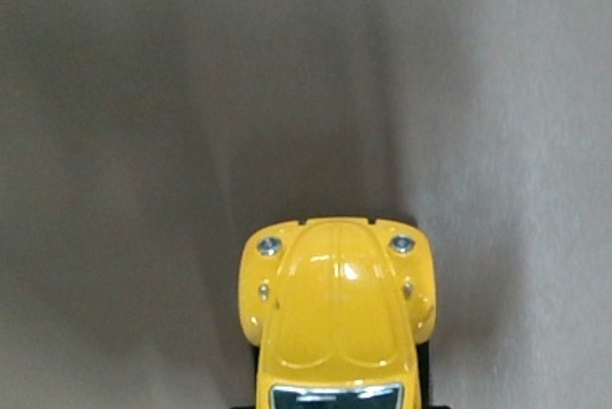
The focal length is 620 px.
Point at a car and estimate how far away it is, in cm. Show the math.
Position in the image: (337, 400)
Endpoints: (255, 404), (422, 404)
Span in pixels = 422 - 255 = 167 px
Real span ≈ 3.5 cm
Distance = focal length × real span / span in pixels = 620 × 3.5 / 167 = 13.0 cm
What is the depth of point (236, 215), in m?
0.16
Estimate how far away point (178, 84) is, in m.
0.16
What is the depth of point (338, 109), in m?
0.16
